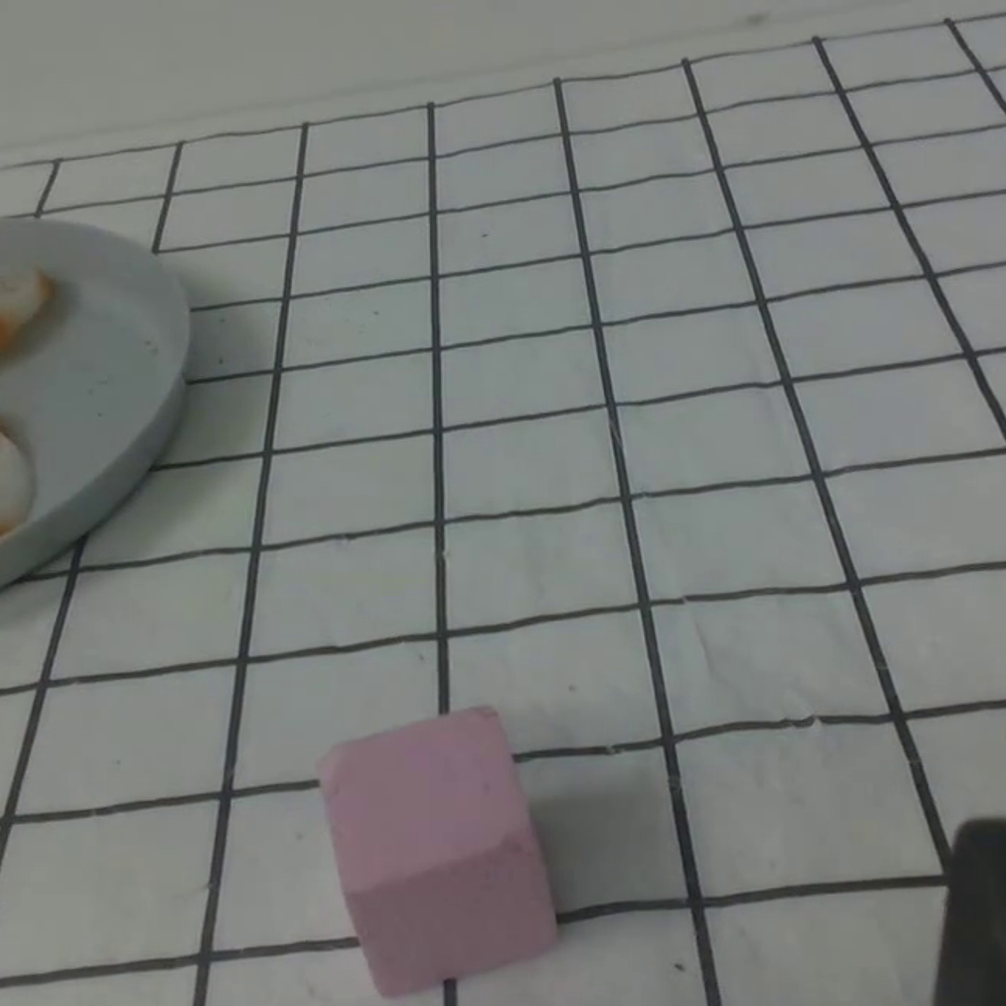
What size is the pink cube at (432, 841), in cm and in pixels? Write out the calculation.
True size ≈ 4.8 cm
Edge pixels: (400, 727), (471, 975)
Size in pixels = sqrt((471 - 400)^2 + (975 - 727)^2) = 258 px
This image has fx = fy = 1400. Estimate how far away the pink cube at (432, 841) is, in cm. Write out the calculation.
Depth = focal length * true size / size in pixels = 1400 * 4.8 / 258 = 26.0 cm
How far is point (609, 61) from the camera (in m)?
0.541
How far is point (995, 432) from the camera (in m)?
0.355
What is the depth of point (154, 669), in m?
0.336
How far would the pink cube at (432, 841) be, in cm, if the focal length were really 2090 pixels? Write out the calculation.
Depth = focal length * true size / size in pixels = 2090 * 4.8 / 258 = 38.9 cm
